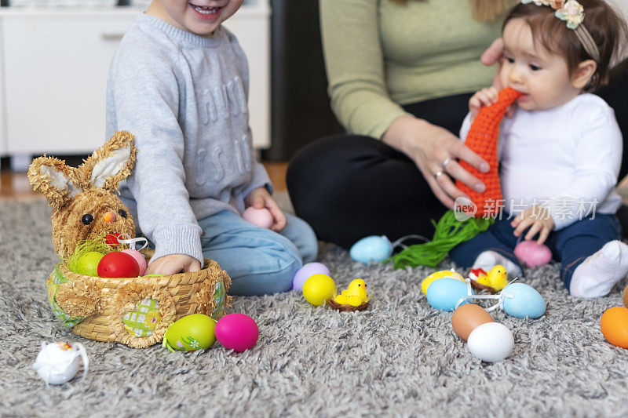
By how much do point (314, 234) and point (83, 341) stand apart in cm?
55

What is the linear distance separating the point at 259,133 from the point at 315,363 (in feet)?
6.13

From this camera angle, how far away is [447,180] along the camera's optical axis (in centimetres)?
119

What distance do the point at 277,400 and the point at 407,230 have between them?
69 centimetres

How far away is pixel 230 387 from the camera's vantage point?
707mm

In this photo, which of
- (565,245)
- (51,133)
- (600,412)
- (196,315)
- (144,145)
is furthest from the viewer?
(51,133)

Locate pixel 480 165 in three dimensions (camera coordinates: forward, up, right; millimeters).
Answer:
(1176, 80, 304)

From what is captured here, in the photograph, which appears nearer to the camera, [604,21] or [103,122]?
[604,21]

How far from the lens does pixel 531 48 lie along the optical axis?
47.4 inches

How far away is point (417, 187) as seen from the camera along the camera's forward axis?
4.23 feet

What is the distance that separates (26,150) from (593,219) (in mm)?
1976

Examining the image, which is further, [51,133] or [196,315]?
[51,133]

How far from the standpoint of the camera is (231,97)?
115 centimetres

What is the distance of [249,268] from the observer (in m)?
1.05

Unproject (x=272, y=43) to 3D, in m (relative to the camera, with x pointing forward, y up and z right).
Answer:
(2.54, 0.66, -0.16)

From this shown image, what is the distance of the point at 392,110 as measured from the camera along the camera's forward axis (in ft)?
4.42

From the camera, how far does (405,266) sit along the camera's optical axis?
1.20 meters

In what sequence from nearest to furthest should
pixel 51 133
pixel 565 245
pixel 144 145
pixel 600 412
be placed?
pixel 600 412 < pixel 144 145 < pixel 565 245 < pixel 51 133

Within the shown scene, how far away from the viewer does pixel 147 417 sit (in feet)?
2.10

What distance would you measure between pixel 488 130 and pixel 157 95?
62 centimetres

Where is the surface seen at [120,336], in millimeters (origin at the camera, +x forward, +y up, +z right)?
(824, -164, -248)

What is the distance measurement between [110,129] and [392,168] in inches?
20.9

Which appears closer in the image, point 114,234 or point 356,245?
point 114,234
